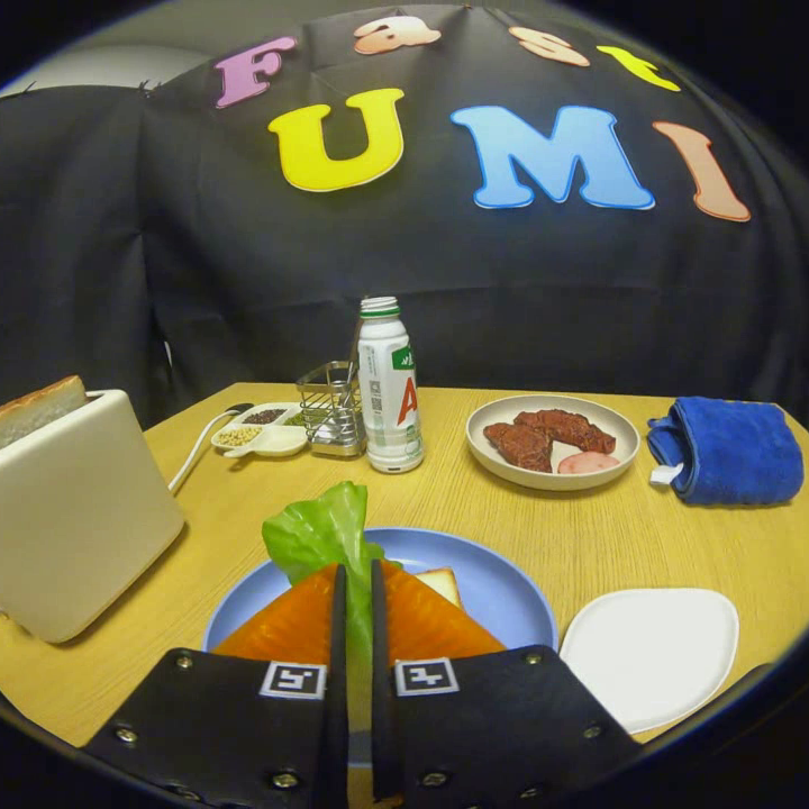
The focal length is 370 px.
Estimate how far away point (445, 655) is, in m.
0.074
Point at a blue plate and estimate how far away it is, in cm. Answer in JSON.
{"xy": [507, 605], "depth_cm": 18.5}
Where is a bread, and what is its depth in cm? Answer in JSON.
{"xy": [47, 402], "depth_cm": 19.6}
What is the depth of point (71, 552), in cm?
18.6
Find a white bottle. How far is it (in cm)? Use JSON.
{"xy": [387, 355], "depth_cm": 34.0}
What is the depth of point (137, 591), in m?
0.238
